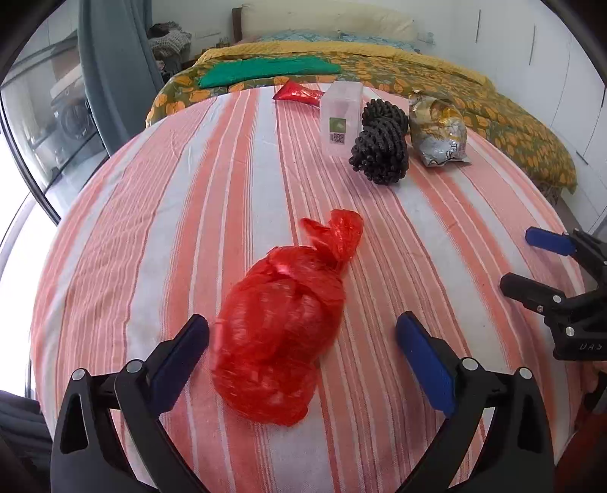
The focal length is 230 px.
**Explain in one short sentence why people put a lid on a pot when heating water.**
A lid traps heat, so the water boils faster.

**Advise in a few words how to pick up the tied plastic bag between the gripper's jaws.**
Grip gently, avoiding tearing the thin plastic.

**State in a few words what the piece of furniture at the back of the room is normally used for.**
Sleeping and resting.

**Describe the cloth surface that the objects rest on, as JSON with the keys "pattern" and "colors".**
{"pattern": "striped", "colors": ["pink", "white"]}

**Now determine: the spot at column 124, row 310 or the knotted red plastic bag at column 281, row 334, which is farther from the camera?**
the spot at column 124, row 310

